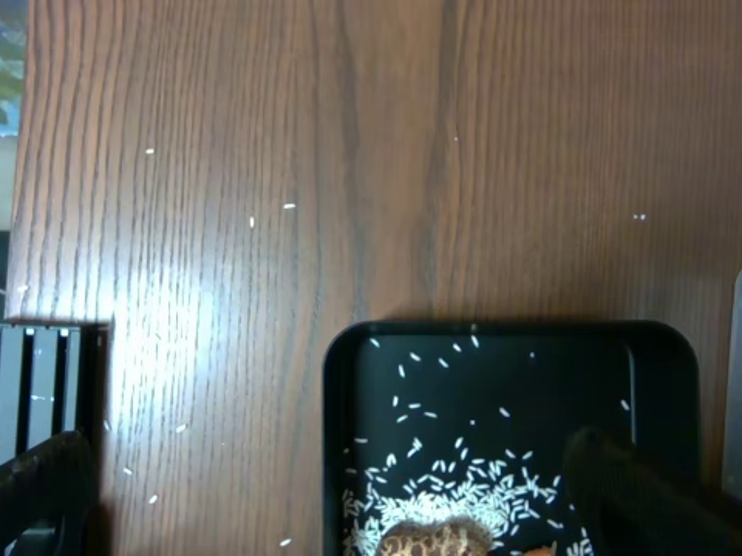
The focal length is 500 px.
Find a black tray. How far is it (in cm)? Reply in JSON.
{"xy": [551, 371], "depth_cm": 28.6}
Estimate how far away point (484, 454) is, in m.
0.285
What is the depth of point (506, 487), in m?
0.284
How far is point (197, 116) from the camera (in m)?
0.303
